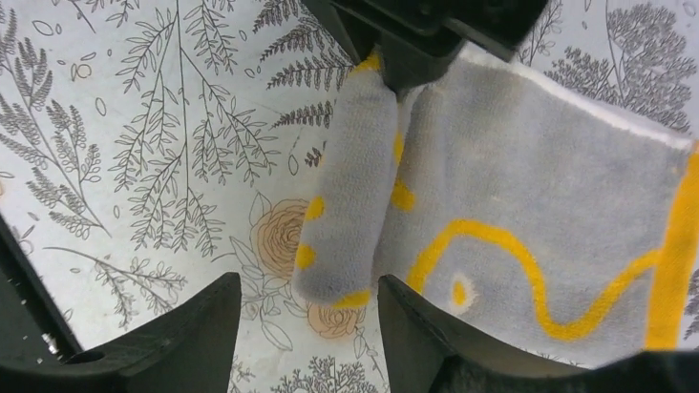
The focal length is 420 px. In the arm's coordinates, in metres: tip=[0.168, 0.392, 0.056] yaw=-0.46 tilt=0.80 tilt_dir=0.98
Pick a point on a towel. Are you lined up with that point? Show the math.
Towel: pixel (351, 191)
Going straight down, the gripper lands at: (300, 268)
Offset right in the image ~ 0.021 m
Offset up in the image ~ 0.033 m
Image right, in the arm's axes = (cos(yaw), sin(yaw)) = (cos(-0.46), sin(-0.46)) = (0.896, -0.444)
Image up, in the arm's axes = (-sin(yaw), cos(yaw)) = (0.444, 0.896)
Move = offset right * image right + offset up * image up = 0.021 * (0.896, -0.444) + 0.033 * (0.444, 0.896) = (0.033, 0.020) m
New position = tip + move = (0.168, 0.392) + (0.033, 0.020) = (0.201, 0.412) m
Distance to move = sqrt(0.033**2 + 0.020**2) = 0.039 m
Lined up (within 0.02 m)? 0.039 >= 0.02, so no
